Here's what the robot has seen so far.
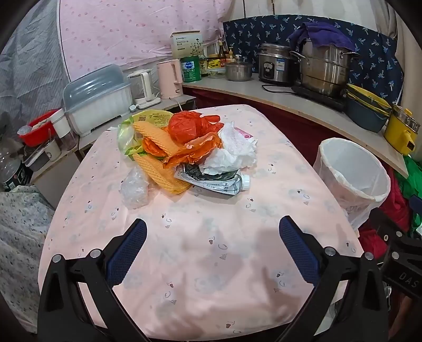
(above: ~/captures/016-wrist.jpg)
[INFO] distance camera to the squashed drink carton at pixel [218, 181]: 10.6in
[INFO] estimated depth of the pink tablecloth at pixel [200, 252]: 8.5in
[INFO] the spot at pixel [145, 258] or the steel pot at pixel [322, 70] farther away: the steel pot at pixel [322, 70]
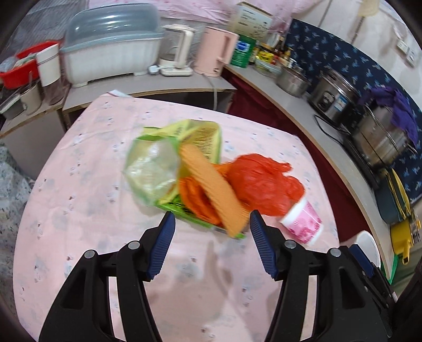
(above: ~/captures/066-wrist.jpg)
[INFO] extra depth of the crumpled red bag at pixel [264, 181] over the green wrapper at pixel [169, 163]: 1.1in
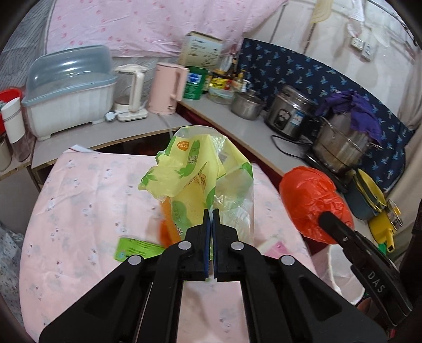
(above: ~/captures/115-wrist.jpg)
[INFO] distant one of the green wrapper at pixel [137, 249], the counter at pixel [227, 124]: the counter
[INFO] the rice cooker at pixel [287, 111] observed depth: 28.6in
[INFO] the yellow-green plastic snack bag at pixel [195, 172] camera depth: 5.8in
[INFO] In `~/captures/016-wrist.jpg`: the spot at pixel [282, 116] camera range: 26.6in
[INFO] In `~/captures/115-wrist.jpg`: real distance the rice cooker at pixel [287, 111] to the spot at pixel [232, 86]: 18.2in
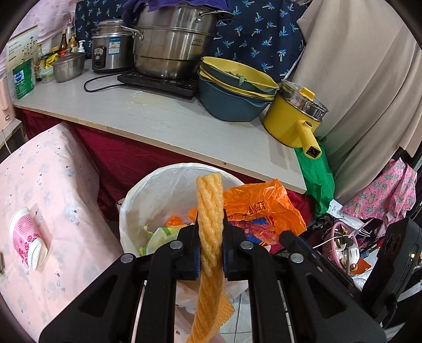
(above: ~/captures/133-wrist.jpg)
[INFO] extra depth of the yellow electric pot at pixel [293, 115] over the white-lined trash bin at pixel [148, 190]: 4.2in
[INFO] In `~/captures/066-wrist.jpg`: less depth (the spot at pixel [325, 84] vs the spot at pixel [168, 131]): the spot at pixel [168, 131]
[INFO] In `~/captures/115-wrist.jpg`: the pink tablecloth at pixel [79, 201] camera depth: 10.6in
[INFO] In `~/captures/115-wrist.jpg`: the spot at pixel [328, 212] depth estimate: 4.9in
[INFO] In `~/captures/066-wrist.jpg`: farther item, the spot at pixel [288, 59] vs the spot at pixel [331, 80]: the spot at pixel [288, 59]
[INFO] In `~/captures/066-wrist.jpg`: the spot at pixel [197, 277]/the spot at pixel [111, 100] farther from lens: the spot at pixel [111, 100]
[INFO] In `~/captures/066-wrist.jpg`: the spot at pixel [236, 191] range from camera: 8.8in
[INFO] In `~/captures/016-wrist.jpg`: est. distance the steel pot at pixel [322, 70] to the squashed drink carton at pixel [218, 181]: 27.5in
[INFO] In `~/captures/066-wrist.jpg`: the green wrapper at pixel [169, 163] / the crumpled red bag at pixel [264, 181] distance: 4.9in
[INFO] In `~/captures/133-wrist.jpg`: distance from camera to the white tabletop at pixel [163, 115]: 15.0in
